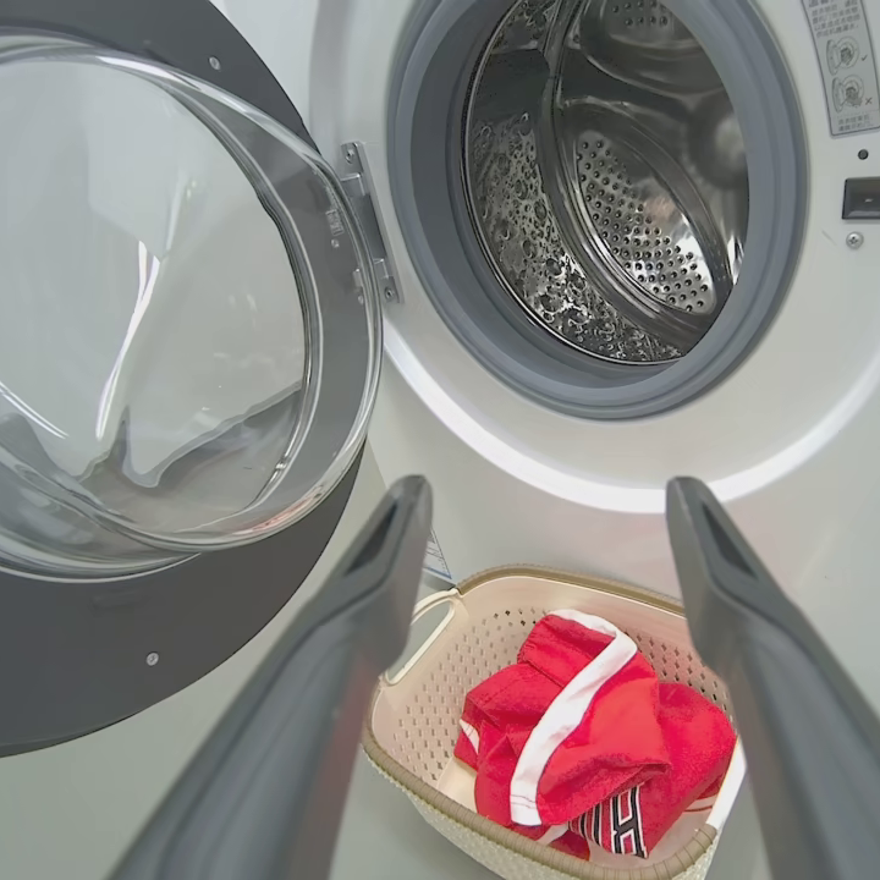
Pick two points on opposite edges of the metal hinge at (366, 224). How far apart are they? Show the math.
Physical size ~ 13.0 cm
Edges: (346, 145), (386, 302)
Size in the image = sqrt((386 - 346)**2 + (302 - 145)**2) = 162 px
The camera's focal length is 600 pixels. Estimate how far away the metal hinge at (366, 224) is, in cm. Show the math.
Distance = focal length * physical size / size in the image = 600 * 13.0 / 162 = 48.1 cm
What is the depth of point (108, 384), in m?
0.29
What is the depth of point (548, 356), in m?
0.49
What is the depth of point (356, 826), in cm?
51.8
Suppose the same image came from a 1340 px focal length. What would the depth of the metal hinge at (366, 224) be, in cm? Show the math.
Distance = focal length * physical size / size in the image = 1340 * 13.0 / 162 = 107.5 cm
